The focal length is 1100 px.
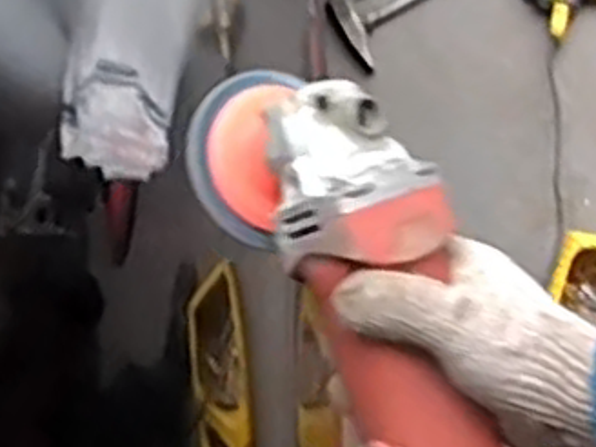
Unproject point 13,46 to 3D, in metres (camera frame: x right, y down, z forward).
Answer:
(-0.114, -0.072, 0.461)

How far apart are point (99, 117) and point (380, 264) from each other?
0.461 ft

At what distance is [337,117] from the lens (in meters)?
0.51

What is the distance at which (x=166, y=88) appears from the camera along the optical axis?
557mm

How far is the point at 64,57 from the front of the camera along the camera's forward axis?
48.2 cm

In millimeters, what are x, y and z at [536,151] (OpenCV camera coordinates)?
(306, -91, 1390)

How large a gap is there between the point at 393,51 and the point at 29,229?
0.95 metres

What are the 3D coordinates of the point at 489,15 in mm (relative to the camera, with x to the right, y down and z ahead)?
(252, -274, 1421)

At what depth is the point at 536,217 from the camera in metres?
1.38

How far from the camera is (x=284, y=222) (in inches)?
20.22

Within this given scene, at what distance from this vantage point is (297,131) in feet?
1.67

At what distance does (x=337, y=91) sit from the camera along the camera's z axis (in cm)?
52.1

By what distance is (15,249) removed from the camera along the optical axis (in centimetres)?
52.6

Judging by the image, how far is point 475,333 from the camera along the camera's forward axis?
0.47 metres
